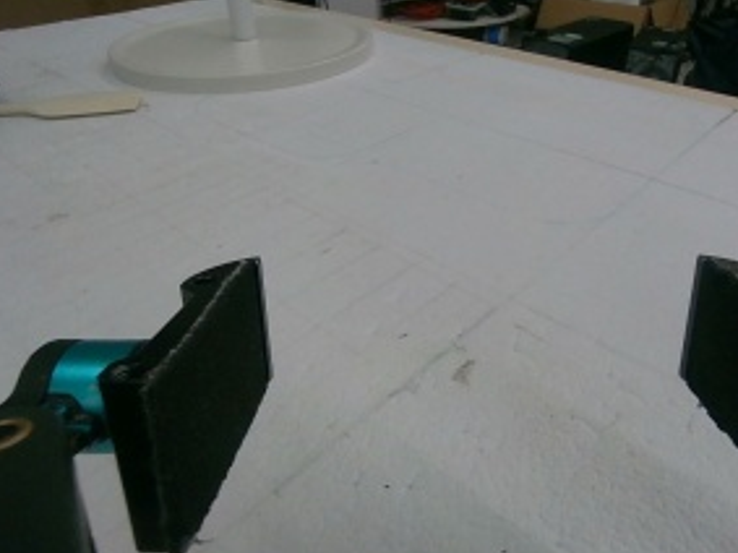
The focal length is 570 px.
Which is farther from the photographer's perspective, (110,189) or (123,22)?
(123,22)

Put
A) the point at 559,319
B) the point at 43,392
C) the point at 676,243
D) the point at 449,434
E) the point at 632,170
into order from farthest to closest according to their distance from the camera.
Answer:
the point at 632,170
the point at 676,243
the point at 559,319
the point at 449,434
the point at 43,392

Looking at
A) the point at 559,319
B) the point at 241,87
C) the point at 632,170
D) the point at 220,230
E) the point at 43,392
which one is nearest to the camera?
the point at 43,392

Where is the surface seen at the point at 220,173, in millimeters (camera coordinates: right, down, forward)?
(-75, -52, 294)

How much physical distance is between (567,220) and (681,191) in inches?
2.60

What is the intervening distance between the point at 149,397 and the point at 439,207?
0.663 feet

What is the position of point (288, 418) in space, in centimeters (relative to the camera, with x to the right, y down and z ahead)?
(-2.2, 4.0, 16.3)

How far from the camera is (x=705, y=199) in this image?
0.249 metres

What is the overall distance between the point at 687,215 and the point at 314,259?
16.4cm

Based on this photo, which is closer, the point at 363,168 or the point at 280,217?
the point at 280,217

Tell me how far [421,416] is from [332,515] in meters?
0.037

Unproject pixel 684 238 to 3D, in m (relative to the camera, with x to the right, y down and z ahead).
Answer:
(0.131, -0.016, 0.224)

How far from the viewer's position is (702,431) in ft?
0.487

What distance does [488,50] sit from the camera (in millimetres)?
462

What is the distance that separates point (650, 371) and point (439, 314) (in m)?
0.070

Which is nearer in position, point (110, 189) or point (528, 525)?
point (528, 525)

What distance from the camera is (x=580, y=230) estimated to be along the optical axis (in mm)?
233

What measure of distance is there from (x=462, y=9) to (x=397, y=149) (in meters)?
2.720

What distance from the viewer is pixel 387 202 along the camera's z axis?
26.1 cm

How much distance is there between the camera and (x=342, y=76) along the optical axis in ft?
1.372

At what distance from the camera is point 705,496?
0.133m

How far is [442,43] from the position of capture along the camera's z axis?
1.594 feet

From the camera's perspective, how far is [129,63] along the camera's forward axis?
1.394 ft
